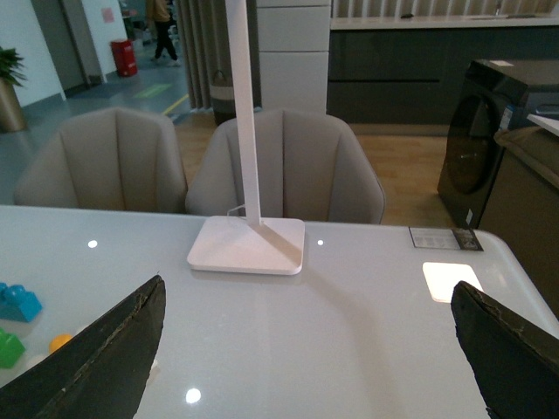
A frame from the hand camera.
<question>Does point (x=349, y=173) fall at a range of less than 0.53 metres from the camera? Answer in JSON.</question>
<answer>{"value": false}</answer>
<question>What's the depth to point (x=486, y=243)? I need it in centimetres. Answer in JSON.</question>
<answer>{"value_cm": 71.9}</answer>
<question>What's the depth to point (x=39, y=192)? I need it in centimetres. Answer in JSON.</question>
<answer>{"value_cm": 95.0}</answer>
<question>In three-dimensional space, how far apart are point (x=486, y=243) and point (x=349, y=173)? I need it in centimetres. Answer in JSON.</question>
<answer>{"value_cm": 35.7}</answer>
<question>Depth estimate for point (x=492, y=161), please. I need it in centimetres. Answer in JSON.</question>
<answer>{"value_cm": 169.6}</answer>
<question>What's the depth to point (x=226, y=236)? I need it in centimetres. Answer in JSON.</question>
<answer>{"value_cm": 72.5}</answer>
